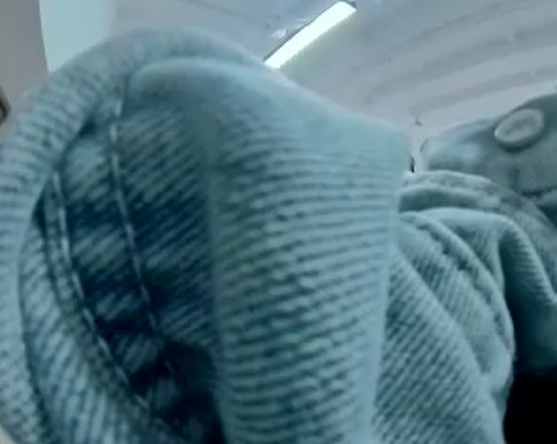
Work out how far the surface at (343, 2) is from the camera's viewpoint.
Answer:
I'd say 1.83 m.
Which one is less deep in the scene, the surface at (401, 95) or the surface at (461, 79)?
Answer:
The closer one is the surface at (461, 79).
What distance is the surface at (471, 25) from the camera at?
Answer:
It's 2.37 m away.
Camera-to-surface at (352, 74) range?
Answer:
Looks like 3.60 m.
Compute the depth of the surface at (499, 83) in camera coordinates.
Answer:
Looks like 3.21 m.
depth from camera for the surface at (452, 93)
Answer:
It's roughly 3.72 m from the lens.
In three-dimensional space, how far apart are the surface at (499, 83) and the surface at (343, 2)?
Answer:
The distance is about 3.15 m.
